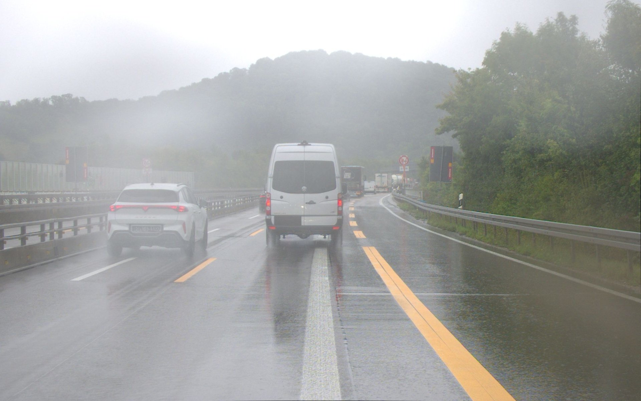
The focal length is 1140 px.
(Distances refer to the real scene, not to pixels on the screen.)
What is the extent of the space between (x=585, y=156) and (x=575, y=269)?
17.4 meters

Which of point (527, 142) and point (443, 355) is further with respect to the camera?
point (527, 142)

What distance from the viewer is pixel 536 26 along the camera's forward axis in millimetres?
59644

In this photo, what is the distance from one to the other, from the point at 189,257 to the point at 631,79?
16.3 meters

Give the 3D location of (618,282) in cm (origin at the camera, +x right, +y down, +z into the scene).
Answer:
(504, 143, 1924)

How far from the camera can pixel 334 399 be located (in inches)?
328

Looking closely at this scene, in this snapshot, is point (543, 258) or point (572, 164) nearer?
point (543, 258)

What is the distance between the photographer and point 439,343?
36.9 feet

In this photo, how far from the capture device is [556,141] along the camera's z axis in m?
44.8

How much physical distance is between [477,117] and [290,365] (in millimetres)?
36238

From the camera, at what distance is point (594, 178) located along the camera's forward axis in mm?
38767

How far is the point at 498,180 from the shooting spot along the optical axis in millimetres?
60116

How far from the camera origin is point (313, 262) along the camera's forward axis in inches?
1107

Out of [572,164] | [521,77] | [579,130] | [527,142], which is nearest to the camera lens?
[579,130]

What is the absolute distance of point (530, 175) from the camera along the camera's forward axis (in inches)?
2108

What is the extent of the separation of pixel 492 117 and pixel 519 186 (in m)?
10.4

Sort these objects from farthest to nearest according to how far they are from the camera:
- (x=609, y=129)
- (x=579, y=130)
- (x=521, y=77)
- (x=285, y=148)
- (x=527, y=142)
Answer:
1. (x=521, y=77)
2. (x=527, y=142)
3. (x=579, y=130)
4. (x=609, y=129)
5. (x=285, y=148)

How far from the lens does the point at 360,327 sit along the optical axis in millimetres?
28104

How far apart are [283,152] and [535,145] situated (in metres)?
22.0

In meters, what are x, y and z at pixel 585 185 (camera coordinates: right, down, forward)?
(9.23, -0.36, 39.48)

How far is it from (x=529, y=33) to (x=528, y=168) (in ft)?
31.3

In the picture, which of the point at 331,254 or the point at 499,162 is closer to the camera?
the point at 331,254

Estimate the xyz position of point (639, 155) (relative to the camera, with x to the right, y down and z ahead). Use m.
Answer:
(9.16, -1.17, 32.64)
